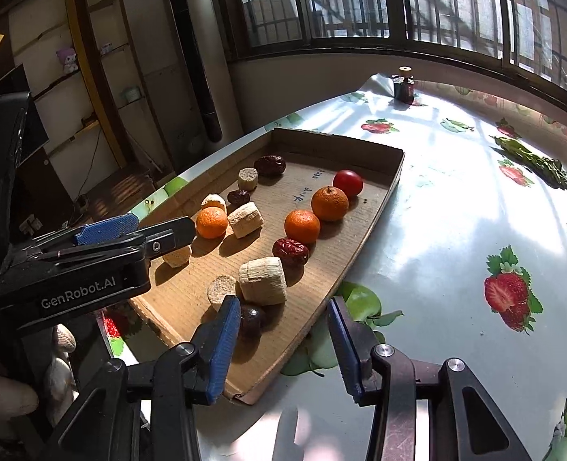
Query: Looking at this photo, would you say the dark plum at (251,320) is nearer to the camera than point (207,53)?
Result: Yes.
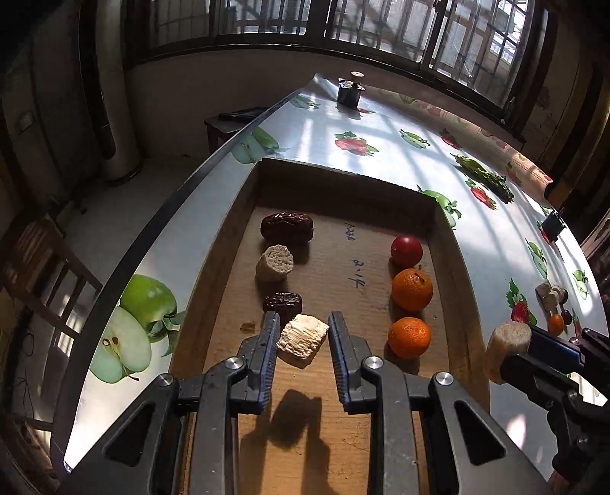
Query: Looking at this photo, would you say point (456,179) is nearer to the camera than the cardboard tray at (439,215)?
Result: No.
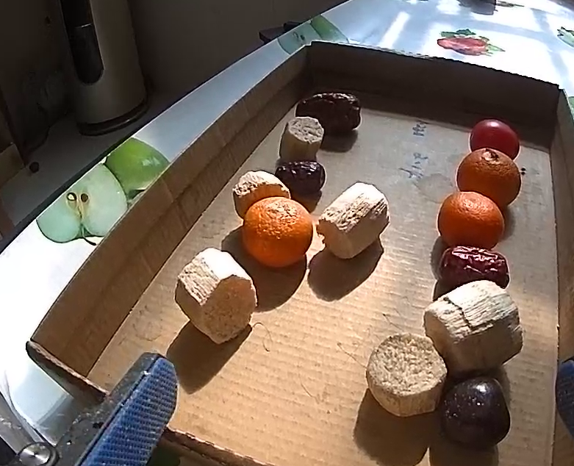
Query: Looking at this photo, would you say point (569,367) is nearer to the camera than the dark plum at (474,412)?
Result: Yes.
